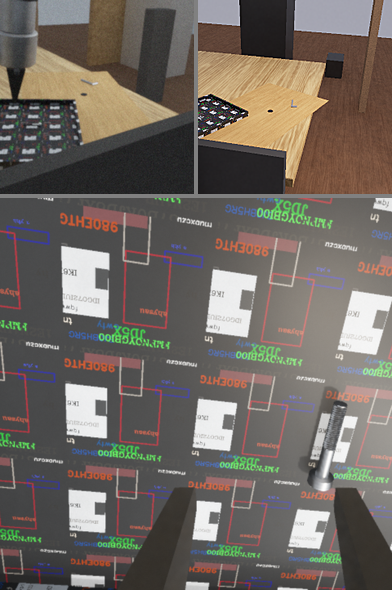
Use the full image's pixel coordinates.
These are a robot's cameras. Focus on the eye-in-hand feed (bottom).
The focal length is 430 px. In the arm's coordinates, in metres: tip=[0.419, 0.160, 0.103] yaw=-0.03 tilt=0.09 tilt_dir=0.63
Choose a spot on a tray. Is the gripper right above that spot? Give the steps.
Tray: pixel (244, 378)
Going straight down, the gripper lands at: (249, 358)
Error right in the picture ≈ -0.002 m
Error up in the picture ≈ -0.008 m
Picture right, in the arm's axes = (cos(yaw), sin(yaw)) = (cos(-0.03), sin(-0.03)) = (1.000, -0.030)
Picture up, in the arm's axes = (-sin(yaw), cos(yaw)) = (0.030, 1.000)
Move = error right × picture right + error up × picture up = -0.002 × (1.000, -0.030) + (-0.008) × (0.030, 1.000) = (-0.002, -0.008) m
New position = tip + move = (0.419, 0.160) + (-0.002, -0.008) = (0.417, 0.152) m
Distance to move = √((-0.002)² + (-0.008)²) = 0.008 m
Lined up (within 0.02 m)? 0.008 < 0.02, so yes
